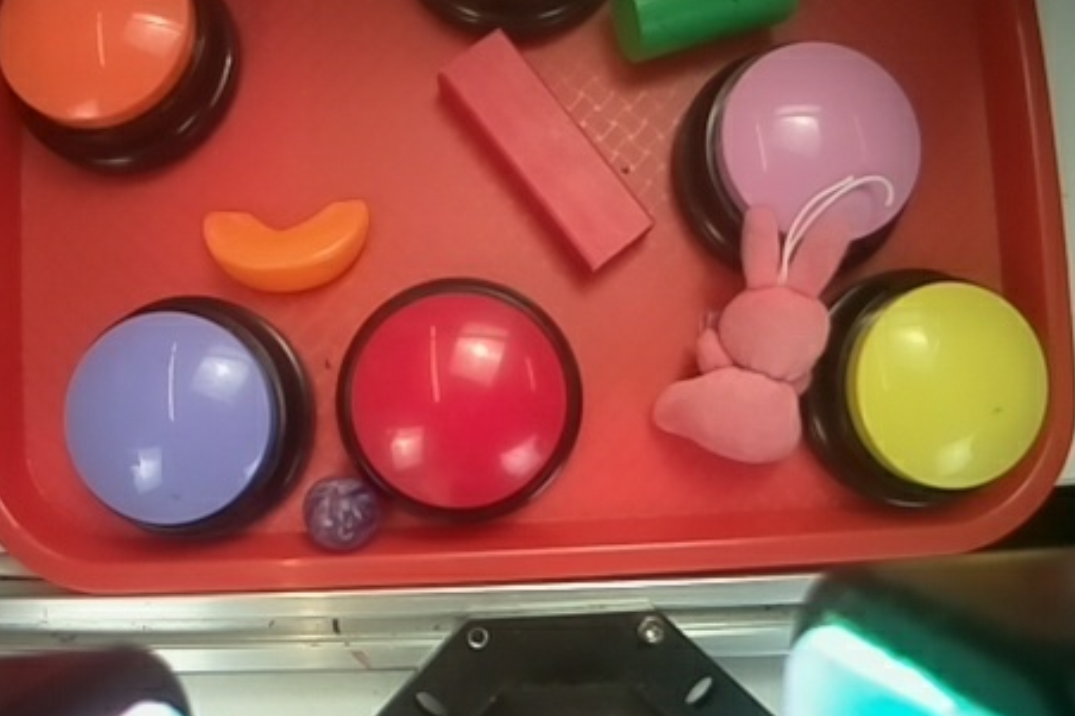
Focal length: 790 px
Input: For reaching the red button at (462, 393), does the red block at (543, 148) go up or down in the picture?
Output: down
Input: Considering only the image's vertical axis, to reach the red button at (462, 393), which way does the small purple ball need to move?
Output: up
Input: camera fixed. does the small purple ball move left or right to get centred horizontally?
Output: right
